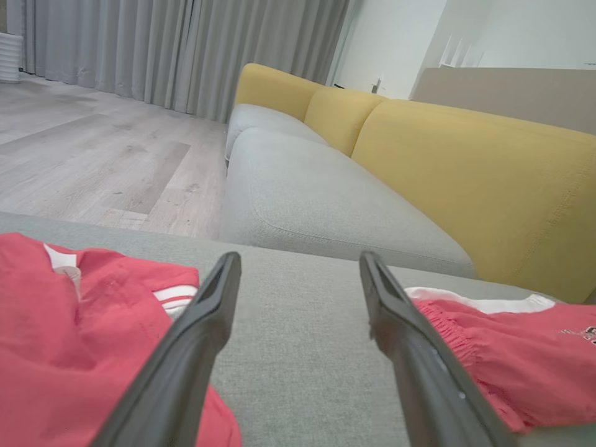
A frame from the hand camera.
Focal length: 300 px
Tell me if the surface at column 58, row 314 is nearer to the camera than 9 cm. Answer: No
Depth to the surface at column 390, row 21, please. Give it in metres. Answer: It's about 2.157 m away.
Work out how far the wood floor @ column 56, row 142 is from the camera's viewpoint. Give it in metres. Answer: 1.484 m or so.
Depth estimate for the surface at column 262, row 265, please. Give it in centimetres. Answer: Maybe 33.5 cm.
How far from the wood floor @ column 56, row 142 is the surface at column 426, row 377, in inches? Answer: About 75.8 in.
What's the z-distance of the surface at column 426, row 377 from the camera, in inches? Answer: 2.4 in from the camera.
